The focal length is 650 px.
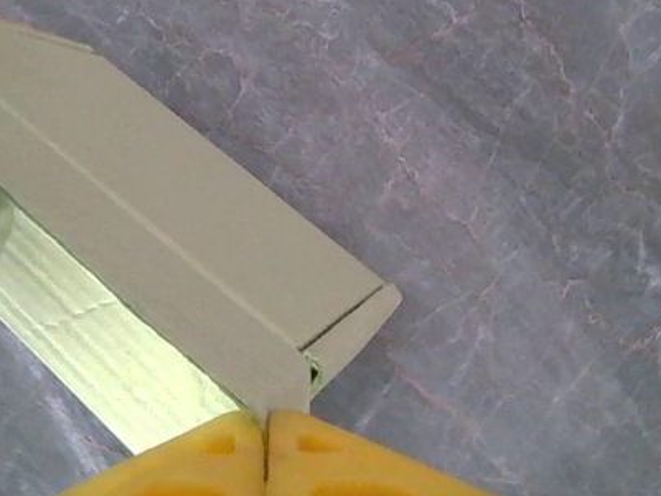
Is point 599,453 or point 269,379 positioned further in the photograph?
point 599,453

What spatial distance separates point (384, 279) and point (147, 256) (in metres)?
0.143

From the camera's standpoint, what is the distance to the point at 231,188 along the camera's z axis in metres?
0.190

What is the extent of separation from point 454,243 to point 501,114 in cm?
5.2

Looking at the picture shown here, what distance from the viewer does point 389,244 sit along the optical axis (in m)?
0.249

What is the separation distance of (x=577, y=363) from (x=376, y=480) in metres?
0.196

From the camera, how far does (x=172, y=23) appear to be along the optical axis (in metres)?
0.248

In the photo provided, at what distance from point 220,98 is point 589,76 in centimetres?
14.1

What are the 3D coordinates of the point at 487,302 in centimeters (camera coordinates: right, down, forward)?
(5.8, 2.0, 25.0)

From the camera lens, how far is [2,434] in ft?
0.813

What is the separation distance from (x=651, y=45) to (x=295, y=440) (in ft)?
0.761

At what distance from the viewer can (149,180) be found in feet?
0.491

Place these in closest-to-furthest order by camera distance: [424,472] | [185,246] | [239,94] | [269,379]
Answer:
[424,472] < [269,379] < [185,246] < [239,94]

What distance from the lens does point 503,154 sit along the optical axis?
249mm

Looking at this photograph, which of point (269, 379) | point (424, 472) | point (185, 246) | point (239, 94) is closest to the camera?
point (424, 472)

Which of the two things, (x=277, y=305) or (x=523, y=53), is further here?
(x=523, y=53)

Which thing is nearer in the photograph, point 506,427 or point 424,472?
point 424,472

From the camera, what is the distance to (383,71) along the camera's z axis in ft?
0.816

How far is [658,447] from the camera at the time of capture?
25.0 centimetres

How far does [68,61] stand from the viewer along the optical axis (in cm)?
19.3

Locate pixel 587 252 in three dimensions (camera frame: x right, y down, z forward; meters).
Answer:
(0.095, 0.001, 0.250)

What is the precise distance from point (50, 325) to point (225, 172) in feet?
0.282

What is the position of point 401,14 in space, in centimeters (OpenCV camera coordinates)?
(2.7, -9.1, 24.9)
